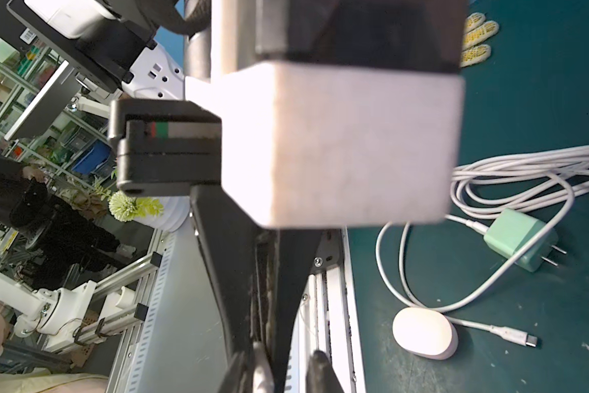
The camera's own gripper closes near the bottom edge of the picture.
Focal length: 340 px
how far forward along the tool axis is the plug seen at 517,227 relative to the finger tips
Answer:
22.0 cm.
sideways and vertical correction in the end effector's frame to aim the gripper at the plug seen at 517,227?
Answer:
Right: 23.2 cm, then down: 9.9 cm.
